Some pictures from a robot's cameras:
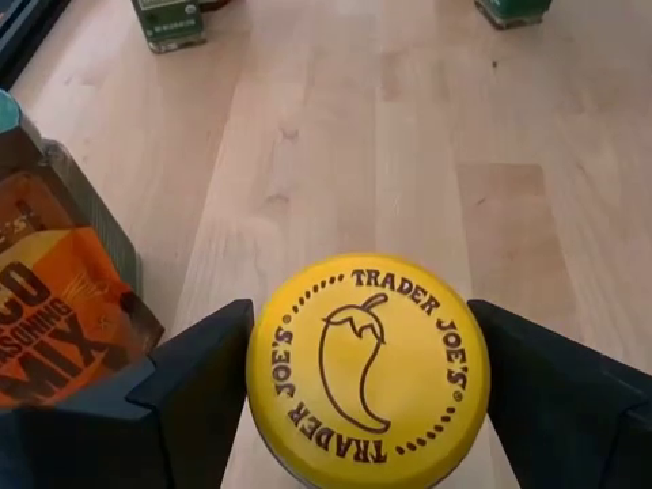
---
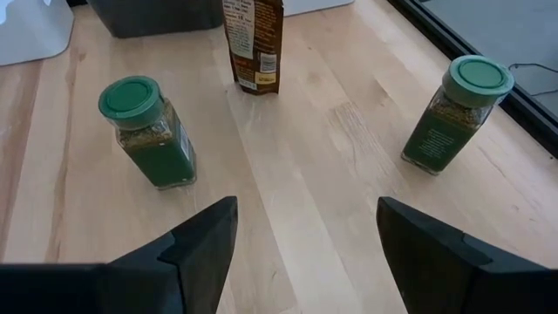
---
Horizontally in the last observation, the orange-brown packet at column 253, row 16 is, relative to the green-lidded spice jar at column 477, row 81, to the left.
